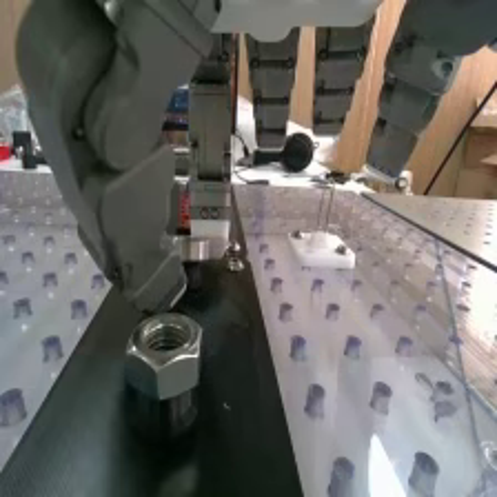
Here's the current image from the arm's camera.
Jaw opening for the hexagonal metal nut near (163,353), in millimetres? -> The hexagonal metal nut near (163,353): about 17 mm.
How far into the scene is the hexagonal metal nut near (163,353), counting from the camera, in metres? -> It's about 0.073 m away.
